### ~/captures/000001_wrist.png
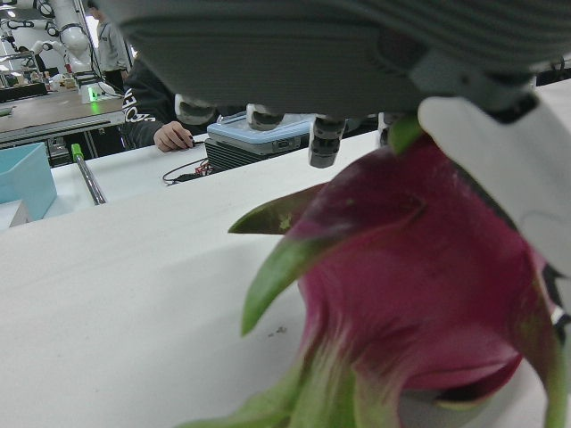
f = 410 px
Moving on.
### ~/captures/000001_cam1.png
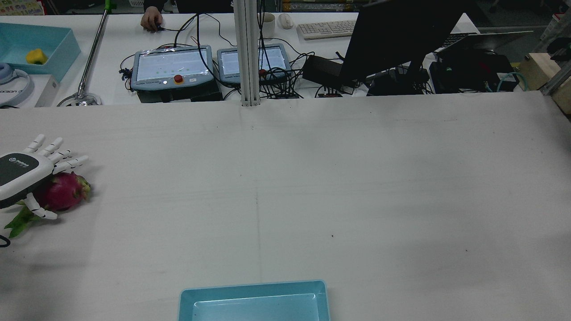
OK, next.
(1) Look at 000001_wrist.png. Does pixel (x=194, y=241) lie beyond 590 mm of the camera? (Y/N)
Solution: N
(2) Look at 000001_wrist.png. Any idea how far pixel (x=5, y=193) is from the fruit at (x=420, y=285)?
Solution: 650 mm
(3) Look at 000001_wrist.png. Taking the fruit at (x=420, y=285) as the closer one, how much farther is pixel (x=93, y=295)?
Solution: 155 mm
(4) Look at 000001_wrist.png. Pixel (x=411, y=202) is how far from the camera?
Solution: 131 mm
